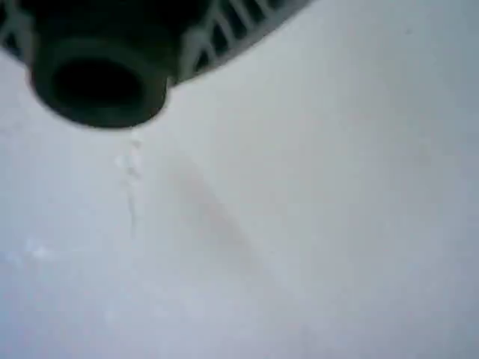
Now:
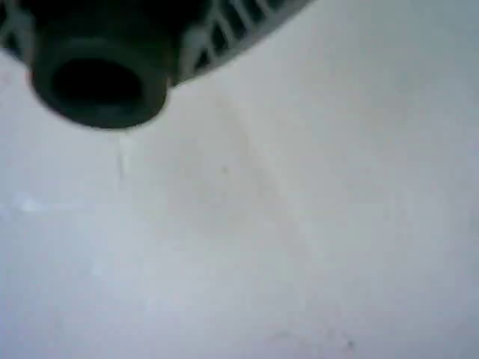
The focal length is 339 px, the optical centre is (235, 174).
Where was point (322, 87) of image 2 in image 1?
[316, 69]
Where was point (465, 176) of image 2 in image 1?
[454, 158]
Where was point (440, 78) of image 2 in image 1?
[434, 59]
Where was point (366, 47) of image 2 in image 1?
[361, 27]
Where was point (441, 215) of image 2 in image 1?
[430, 195]
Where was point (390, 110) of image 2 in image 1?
[383, 92]
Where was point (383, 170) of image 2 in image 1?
[375, 152]
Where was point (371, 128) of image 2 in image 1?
[364, 110]
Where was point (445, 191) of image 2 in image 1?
[435, 172]
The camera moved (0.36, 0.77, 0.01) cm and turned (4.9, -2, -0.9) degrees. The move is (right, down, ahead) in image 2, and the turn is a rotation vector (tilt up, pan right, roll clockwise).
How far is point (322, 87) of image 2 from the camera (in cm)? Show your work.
Same point in image 1: (316, 69)
Lens distortion: small
Without the rotation = (316, 69) rotated by (-4.9, 2, 0.9) degrees = (328, 101)
Parallax in y = 101 - 87 = 14 px
Pixels from centre = 101 - 174 = -73 px
Depth = (focal length * move down - pixels from centre * move ahead) / parallax = (339 * 0.77 - (-73) * 0.01) / 14 = (261.03 - (-0.73)) / 14 = 261.76 / 14 = 18.7 cm
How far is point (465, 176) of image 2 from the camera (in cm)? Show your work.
Same point in image 1: (454, 158)
Lens distortion: small
Without the rotation = (454, 158) rotated by (-4.9, 2, 0.9) degrees = (471, 191)
Parallax in y = 191 - 176 = 15 px
Pixels from centre = 191 - 174 = 17 px
Depth = (focal length * move down - pixels from centre * move ahead) / parallax = (339 * 0.77 - 17 * 0.01) / 15 = (261.03 - 0.17) / 15 = 260.86 / 15 = 17.4 cm
